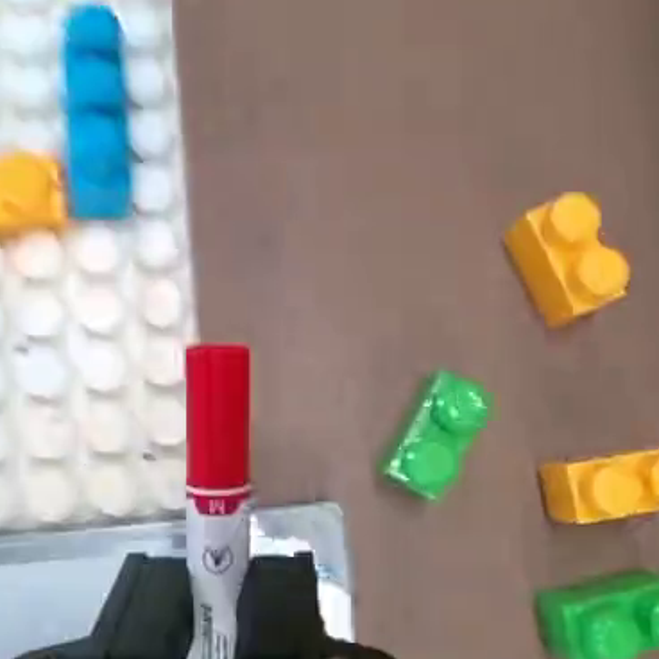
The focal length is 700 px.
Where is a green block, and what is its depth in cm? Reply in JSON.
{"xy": [450, 412], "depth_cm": 34.0}
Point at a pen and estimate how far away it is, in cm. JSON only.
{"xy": [215, 371], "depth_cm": 12.9}
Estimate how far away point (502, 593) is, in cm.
38.1
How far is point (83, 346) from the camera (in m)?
0.361
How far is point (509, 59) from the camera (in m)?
0.431
